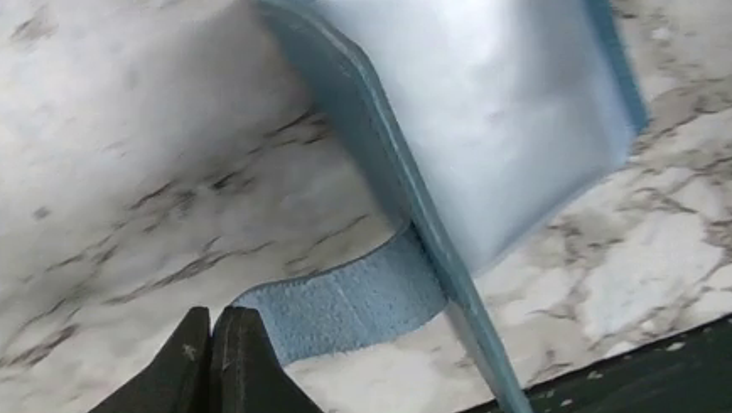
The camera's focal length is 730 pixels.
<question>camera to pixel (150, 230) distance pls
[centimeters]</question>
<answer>18.5 cm</answer>
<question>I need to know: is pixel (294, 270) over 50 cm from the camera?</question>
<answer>Nope</answer>
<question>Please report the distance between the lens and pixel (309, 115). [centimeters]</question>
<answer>19.4 cm</answer>
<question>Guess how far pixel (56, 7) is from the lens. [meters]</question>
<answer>0.159 m</answer>
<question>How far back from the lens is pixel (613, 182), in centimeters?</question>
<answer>24.7 cm</answer>
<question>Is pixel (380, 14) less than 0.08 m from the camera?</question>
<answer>Nope</answer>
